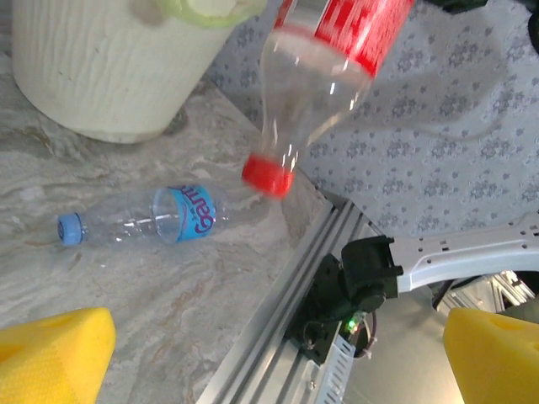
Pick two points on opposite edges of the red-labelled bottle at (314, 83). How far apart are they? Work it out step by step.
True size ≈ 5.5 cm
Edge pixels: (262, 56), (356, 106)
Apparent size = √((356 - 262)² + (106 - 56)²) = 106 px
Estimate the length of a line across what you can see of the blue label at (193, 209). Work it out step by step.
True size ≈ 6.5 cm
Edge pixels: (190, 185), (198, 237)
Apparent size = √((198 - 190)² + (237 - 185)²) = 53 px
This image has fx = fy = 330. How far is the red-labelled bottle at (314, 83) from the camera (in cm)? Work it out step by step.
Depth = focal length · true size / apparent size = 330 · 5.5 / 106 = 17.1 cm
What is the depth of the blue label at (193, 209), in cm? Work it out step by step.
Depth = focal length · true size / apparent size = 330 · 6.5 / 53 = 40.5 cm
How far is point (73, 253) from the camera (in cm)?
35.1
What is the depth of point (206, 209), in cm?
40.7
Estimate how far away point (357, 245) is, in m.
0.461
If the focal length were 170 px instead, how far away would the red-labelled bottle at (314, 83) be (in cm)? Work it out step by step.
Depth = focal length · true size / apparent size = 170 · 5.5 / 106 = 8.8 cm
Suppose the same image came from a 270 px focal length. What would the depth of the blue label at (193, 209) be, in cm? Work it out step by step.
Depth = focal length · true size / apparent size = 270 · 6.5 / 53 = 33.1 cm
